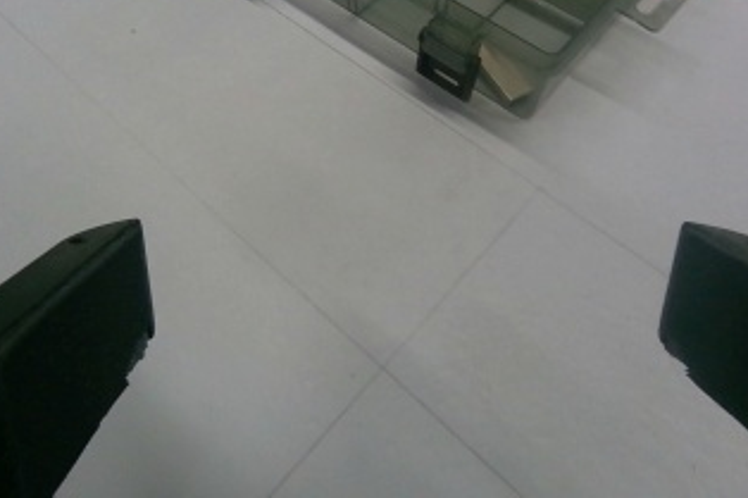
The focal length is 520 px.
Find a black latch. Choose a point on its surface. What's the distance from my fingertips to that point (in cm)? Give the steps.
Where the fingertips would meet: pixel (397, 241), depth ≈ 11.2 cm
Black latch: pixel (451, 44), depth ≈ 19.8 cm
Ahead = object depth − fingertip depth = 19.8 − 11.2 = 8.6 cm
Right of the fingertips ≈ 2.8 cm
Down from the fingertips ≈ -7.1 cm
Total distance = √(ahead² + right² + down²) = √(8.6² + 2.8² + (-7.1)²) = 11.5 cm
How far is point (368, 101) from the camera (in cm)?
22.6
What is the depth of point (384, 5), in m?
0.22
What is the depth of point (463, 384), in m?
0.17
